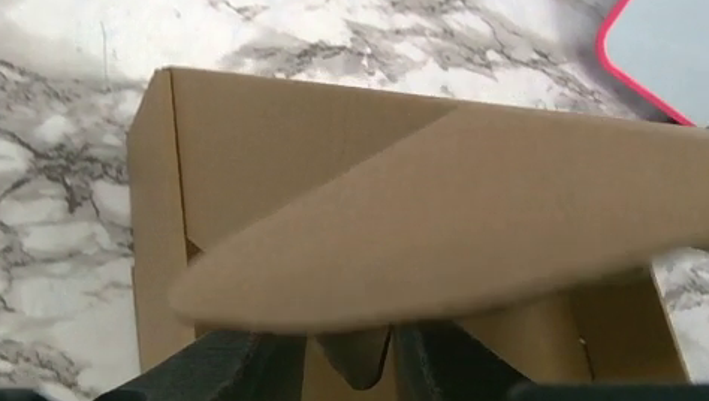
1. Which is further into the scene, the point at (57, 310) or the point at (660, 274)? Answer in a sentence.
As for the point at (57, 310) and the point at (660, 274), the farther away is the point at (660, 274).
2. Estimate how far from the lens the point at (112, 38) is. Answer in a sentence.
The camera sees the point at (112, 38) at a depth of 31.4 cm.
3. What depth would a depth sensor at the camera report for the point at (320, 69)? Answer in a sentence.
The distance from the camera to the point at (320, 69) is 37.0 cm.
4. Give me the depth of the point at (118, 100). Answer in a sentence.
The z-distance from the camera to the point at (118, 100) is 30.4 cm.
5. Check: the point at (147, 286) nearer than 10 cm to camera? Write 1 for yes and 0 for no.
0
